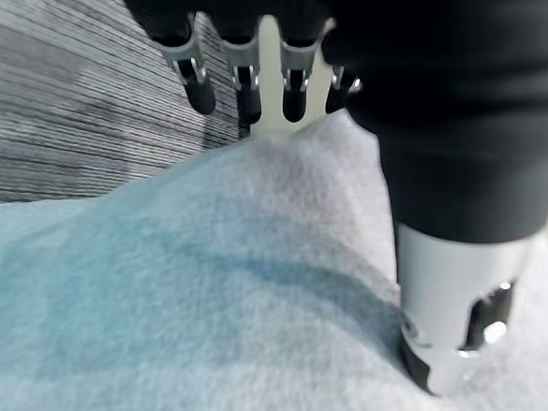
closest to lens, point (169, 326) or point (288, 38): point (169, 326)
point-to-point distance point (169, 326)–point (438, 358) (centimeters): 7.9
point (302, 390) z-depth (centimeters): 7.9
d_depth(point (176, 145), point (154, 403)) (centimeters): 39.4
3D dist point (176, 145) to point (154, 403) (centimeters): 43.8
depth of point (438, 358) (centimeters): 7.6
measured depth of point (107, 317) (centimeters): 9.6
